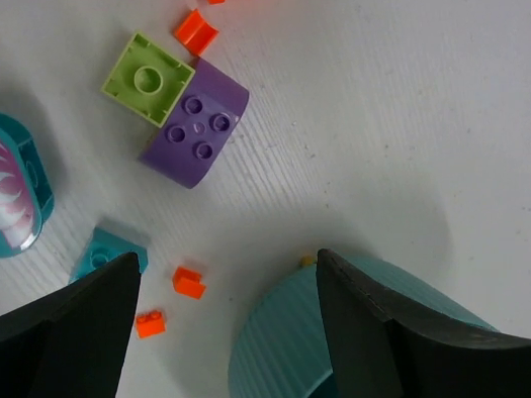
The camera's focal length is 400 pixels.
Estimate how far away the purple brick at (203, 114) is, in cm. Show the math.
Actual span ≈ 5.9 cm
Edges: (167, 176), (227, 76)
Span in the image = √((227 - 167)² + (176 - 76)²) = 117 px
Distance = focal length × actual span / span in the image = 400 × 5.9 / 117 = 20.2 cm
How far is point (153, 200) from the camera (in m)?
0.221
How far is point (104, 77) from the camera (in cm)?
19.6
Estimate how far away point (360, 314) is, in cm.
9.3
